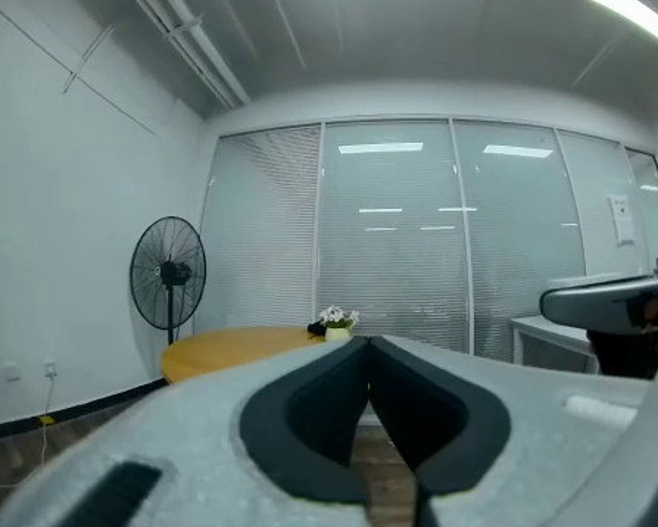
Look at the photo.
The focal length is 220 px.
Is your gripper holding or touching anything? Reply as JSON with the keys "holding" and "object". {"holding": false, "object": null}
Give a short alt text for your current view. Robot gripper in a glass-walled room
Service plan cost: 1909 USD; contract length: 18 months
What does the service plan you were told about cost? 1909 USD
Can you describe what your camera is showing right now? My gripper is in front of an office-like room with a black standing fan, a yellow table, a small pot of white flowers and a wall of glass panels with blinds.
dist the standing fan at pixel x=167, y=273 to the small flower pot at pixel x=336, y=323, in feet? Around 4.1ft.
